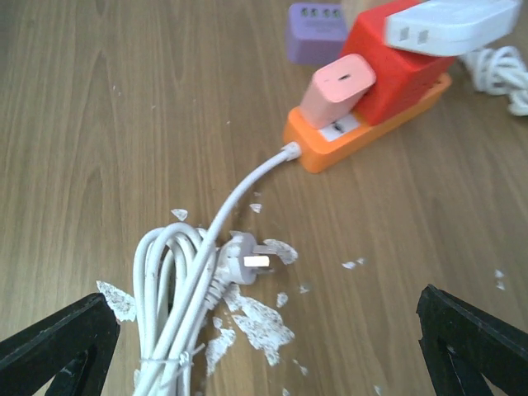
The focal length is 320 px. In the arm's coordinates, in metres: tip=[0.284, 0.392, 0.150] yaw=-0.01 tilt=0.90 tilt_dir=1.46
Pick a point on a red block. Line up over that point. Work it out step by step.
Red block: at (406, 74)
Going straight down, the gripper lands at: (241, 331)
Offset right in the image ≈ 0.097 m
Offset up in the image ≈ 0.148 m
Image right, in the arm's axes = (cos(yaw), sin(yaw)) = (cos(-0.01), sin(-0.01)) = (1.000, -0.010)
Image up, in the arm's axes = (-sin(yaw), cos(yaw)) = (0.010, 1.000)
Move = offset right × image right + offset up × image up = 0.097 × (1.000, -0.010) + 0.148 × (0.010, 1.000) = (0.098, 0.147) m
New position = tip + move = (0.284, 0.392) + (0.098, 0.147) = (0.382, 0.539) m
Length of the move = √(0.098² + 0.147²) = 0.177 m
Lined up to begin with (within 0.02 m)? 0.177 ≥ 0.02, so no
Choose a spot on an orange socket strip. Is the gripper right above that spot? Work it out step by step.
Orange socket strip: at (322, 153)
Going straight down, the gripper lands at: (241, 331)
Offset right in the image ≈ 0.055 m
Offset up in the image ≈ 0.123 m
Image right, in the arm's axes = (cos(yaw), sin(yaw)) = (cos(-0.01), sin(-0.01)) = (1.000, -0.010)
Image up, in the arm's axes = (-sin(yaw), cos(yaw)) = (0.010, 1.000)
Move = offset right × image right + offset up × image up = 0.055 × (1.000, -0.010) + 0.123 × (0.010, 1.000) = (0.056, 0.122) m
New position = tip + move = (0.284, 0.392) + (0.056, 0.122) = (0.340, 0.514) m
Length of the move = √(0.056² + 0.122²) = 0.134 m
Lined up (within 0.02 m)? 0.134 ≥ 0.02, so no
